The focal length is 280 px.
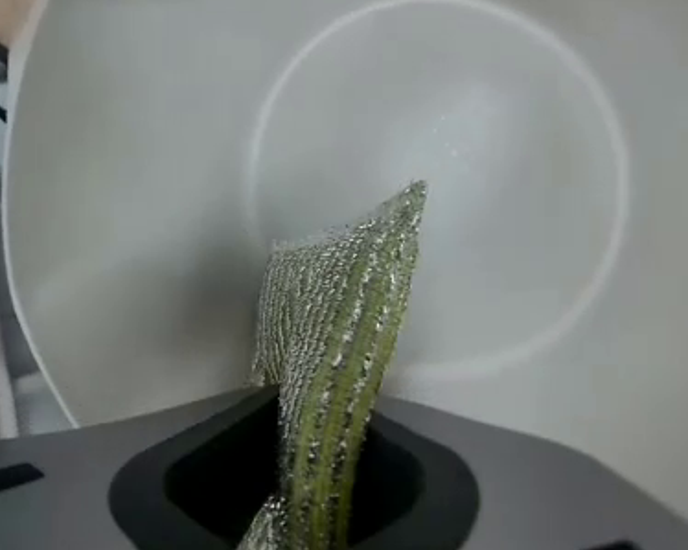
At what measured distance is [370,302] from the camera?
0.078 meters

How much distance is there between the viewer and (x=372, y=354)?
77 millimetres

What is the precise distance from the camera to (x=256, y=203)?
0.132 meters

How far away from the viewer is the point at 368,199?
131 millimetres

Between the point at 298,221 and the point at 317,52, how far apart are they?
0.298ft

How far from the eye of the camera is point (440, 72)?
0.389 ft

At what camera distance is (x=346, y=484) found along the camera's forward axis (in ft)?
0.236

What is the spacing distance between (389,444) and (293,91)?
15.2 centimetres

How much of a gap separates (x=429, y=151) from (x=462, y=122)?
2.4 cm

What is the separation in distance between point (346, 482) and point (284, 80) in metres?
0.170

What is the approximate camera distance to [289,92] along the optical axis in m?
0.122

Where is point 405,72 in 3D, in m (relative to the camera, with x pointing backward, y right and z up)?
(-0.118, 0.034, 0.099)

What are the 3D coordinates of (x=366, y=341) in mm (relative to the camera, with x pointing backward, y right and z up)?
(-77, 6, -18)

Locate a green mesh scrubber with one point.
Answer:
[341, 319]

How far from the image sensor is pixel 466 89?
0.121m
